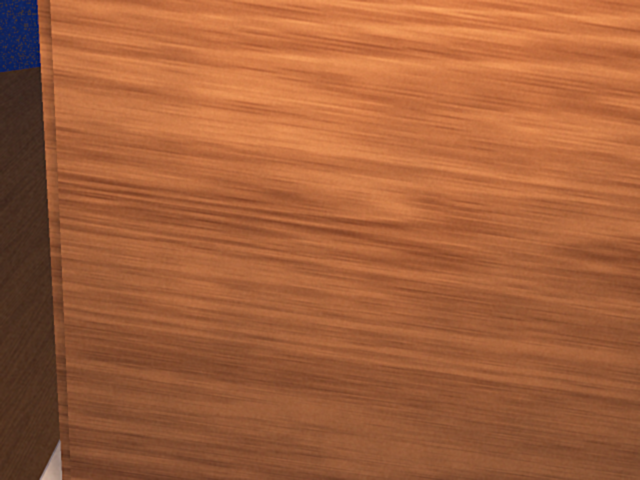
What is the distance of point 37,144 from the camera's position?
8.551 ft

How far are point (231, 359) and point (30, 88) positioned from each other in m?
2.874

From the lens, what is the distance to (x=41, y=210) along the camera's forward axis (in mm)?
2230

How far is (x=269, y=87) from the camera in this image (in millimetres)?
381

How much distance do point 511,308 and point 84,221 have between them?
0.806 ft

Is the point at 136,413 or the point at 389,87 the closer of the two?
the point at 389,87

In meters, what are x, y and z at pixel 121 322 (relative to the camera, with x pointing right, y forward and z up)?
(-0.119, 0.459, -0.050)

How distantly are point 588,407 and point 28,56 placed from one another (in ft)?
10.472

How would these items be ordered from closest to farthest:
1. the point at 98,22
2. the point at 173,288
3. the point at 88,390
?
the point at 98,22 < the point at 173,288 < the point at 88,390

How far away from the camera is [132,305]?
45.2cm

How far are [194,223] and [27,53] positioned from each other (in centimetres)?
310.4

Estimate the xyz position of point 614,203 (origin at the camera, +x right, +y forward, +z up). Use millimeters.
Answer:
(154, 400, 19)

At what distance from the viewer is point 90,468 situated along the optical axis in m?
0.522

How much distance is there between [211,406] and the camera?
48.7 cm

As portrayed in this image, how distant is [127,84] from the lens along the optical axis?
1.262ft

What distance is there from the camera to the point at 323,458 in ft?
1.650

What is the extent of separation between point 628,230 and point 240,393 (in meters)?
0.248

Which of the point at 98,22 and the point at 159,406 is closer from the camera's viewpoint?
the point at 98,22

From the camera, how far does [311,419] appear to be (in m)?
0.487

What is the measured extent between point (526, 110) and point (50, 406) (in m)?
1.409

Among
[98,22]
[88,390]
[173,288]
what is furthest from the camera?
[88,390]

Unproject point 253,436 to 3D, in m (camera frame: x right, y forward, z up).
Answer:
(-0.043, 0.497, -0.128)

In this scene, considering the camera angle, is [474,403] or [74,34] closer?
[74,34]
